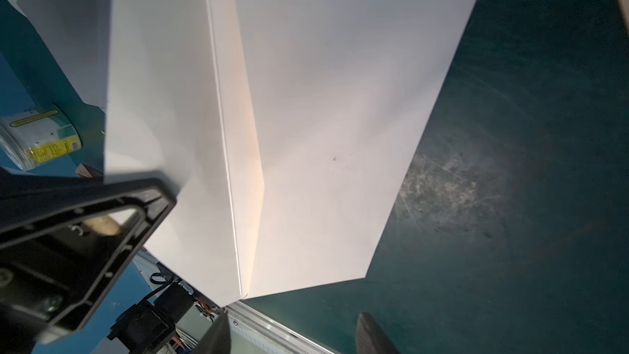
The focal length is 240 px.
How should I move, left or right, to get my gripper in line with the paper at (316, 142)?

Pretty sure it's right.

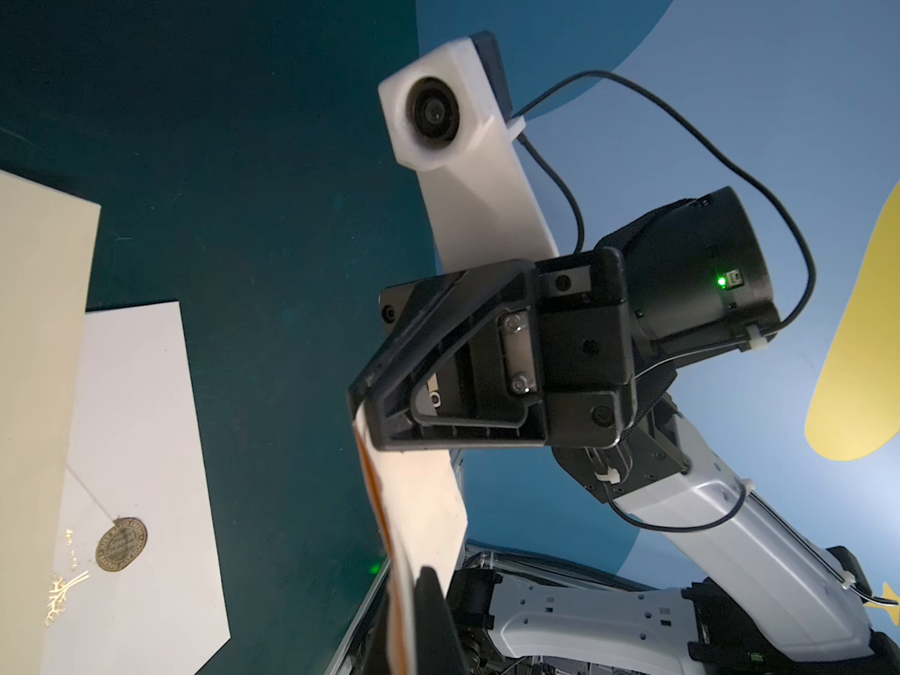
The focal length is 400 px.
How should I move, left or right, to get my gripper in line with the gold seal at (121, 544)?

Pretty sure it's left.

